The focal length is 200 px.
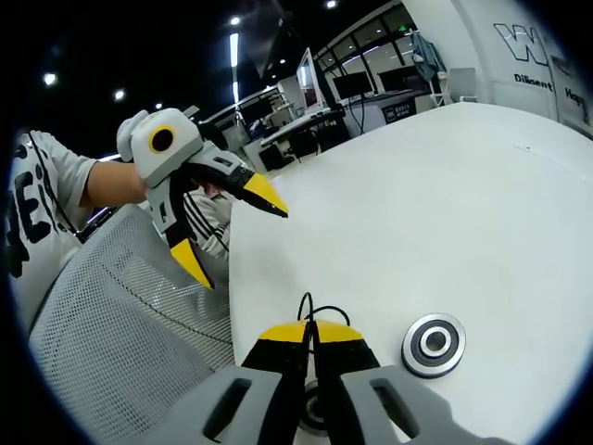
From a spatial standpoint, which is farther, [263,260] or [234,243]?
[234,243]

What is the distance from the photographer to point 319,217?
0.284 meters

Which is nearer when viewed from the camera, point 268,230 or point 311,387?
point 311,387

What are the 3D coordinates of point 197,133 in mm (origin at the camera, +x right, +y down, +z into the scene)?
(-111, -98, 165)

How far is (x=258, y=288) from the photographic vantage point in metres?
0.217

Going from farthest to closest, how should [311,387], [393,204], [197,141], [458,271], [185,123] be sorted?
[393,204], [197,141], [185,123], [458,271], [311,387]

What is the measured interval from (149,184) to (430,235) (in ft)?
0.957

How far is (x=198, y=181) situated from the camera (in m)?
0.202

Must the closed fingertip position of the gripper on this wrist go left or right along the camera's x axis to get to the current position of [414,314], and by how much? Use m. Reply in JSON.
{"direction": "right", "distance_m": 0.078}

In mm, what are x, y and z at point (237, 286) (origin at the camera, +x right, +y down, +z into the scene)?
(-87, 76, 235)

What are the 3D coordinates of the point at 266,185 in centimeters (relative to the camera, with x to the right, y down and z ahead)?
(-3.4, -3.7, 17.0)

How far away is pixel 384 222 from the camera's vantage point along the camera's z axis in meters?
0.217

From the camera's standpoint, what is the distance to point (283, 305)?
0.182m

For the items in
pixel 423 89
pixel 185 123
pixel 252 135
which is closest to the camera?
pixel 185 123

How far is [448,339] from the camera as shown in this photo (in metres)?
0.077

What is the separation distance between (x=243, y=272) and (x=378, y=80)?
4.016m

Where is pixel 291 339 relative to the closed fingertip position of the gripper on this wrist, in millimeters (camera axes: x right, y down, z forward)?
(-10, -11, -46)

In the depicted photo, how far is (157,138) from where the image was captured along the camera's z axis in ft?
0.427

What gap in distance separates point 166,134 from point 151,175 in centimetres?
4.3

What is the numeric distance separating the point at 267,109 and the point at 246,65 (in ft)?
4.342

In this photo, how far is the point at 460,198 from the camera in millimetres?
183

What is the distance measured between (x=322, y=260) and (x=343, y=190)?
0.151m

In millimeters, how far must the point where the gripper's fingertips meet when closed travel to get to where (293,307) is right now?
55

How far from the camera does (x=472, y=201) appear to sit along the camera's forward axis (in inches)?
6.70

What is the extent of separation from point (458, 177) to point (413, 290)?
19.9 cm

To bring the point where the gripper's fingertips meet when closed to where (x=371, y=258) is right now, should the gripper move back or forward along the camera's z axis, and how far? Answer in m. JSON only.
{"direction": "forward", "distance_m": 0.059}

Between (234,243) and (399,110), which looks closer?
(234,243)
